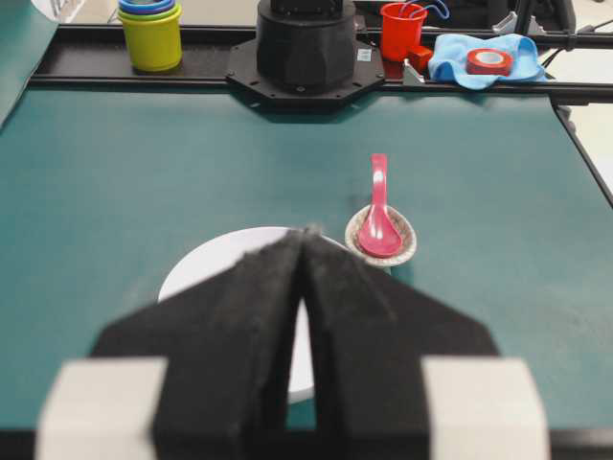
Which is nearer in depth, the spot at (273, 134) or the spot at (85, 268)? Answer in a sentence.
Answer:
The spot at (85, 268) is nearer.
Checking: how far is the spot at (601, 175) from the spot at (549, 184) (mm)? Tell me briefly.
Answer:
Somewhere around 75 millimeters.
Which one's further back, the spot at (601, 175) or the spot at (117, 307)? Answer in a sentence.
Answer:
I'd go with the spot at (601, 175).
Could you estimate how far the spot at (549, 184) is from the camera (mm)? Tell me briefly.
Answer:
Maybe 660 millimeters.
Is it more than 1000 millimeters from the camera to the spot at (269, 215)? Reply YES or NO.
Answer:
NO
Give me the range from the camera to the spot at (460, 181). Answer in mm. Tell me briefly.
Answer:
664 millimeters or so.
Say how far the spot at (117, 307) is from the spot at (85, 268). Answer in mm. Tell me briefly.
Answer:
Looks like 60 millimeters.
